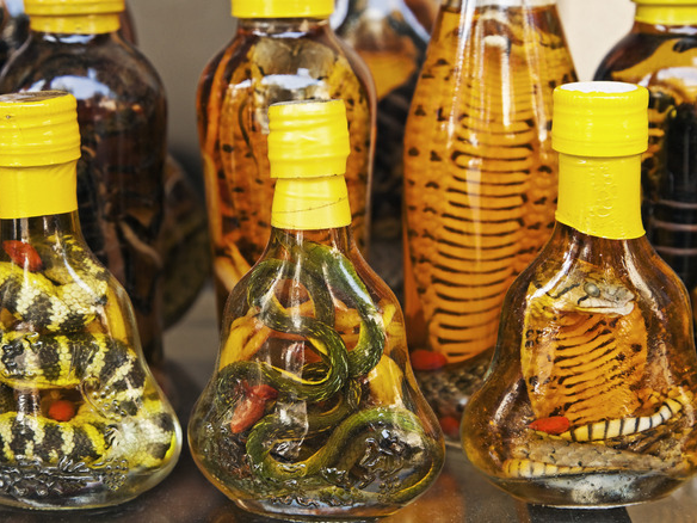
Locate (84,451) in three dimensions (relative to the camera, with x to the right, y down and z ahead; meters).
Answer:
(-0.11, 0.08, 0.45)

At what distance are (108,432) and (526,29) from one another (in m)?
0.26

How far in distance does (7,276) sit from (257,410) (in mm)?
119

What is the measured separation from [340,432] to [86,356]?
11 centimetres

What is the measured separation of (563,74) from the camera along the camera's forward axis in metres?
0.51

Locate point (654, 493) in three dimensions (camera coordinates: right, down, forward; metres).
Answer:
(0.13, 0.10, 0.46)

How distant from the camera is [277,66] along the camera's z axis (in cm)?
50

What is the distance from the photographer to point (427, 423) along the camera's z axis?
45cm

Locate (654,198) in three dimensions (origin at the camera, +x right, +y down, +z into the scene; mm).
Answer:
(143, -29, 518)

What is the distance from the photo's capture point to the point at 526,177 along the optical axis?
0.50 metres

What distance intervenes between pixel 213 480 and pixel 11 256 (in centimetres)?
13

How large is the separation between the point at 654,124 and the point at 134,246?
26 cm

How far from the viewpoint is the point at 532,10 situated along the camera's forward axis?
1.64ft

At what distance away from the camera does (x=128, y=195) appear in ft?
1.75

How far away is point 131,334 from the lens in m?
0.47

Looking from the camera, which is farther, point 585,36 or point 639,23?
point 585,36

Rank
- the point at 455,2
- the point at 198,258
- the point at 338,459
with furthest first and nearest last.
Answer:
the point at 198,258 → the point at 455,2 → the point at 338,459

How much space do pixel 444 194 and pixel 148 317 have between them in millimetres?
170

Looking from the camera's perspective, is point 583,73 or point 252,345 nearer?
point 252,345

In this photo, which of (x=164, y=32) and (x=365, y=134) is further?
(x=164, y=32)

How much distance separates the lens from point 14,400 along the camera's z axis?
1.47ft

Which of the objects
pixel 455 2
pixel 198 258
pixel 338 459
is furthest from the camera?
pixel 198 258

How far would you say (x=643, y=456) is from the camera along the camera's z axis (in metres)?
0.44
